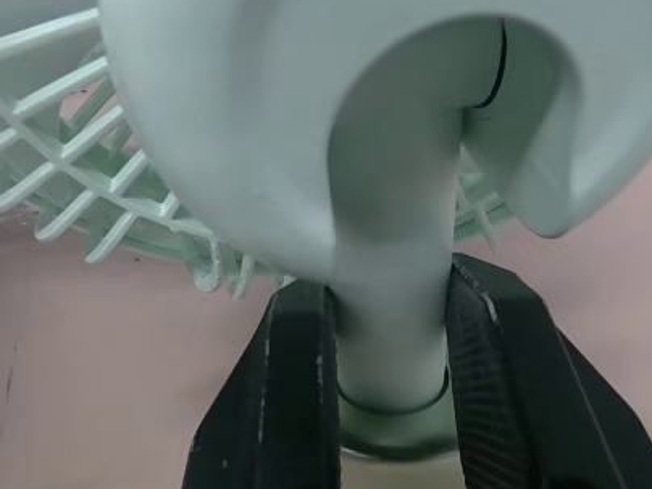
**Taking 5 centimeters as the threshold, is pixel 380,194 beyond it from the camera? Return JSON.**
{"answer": true}

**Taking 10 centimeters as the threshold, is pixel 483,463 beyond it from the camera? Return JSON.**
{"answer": false}

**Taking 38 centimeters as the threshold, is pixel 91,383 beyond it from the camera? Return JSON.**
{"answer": false}

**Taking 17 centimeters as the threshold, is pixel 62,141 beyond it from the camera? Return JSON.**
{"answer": false}

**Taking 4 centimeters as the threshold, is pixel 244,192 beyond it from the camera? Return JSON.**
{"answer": true}

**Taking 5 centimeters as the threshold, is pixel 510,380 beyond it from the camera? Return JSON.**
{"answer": true}

